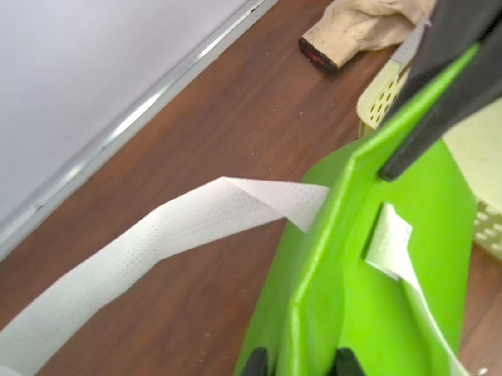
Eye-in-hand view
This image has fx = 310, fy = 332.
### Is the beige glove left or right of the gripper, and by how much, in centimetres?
right: 8.6

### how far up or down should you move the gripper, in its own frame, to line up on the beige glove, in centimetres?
up: 7.8

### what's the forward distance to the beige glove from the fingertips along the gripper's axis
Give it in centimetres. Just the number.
36.4

